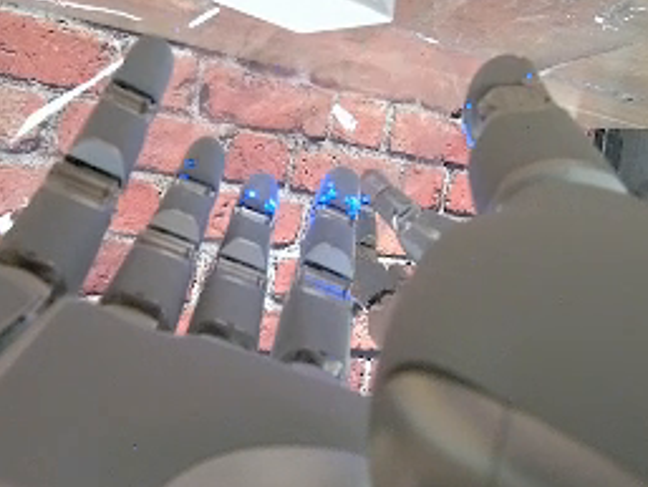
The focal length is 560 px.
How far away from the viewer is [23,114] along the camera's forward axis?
1.785 feet

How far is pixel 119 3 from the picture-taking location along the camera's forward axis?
470 mm

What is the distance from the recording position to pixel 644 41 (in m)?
0.402

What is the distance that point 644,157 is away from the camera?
77.09 inches

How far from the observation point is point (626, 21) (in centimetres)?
36.3
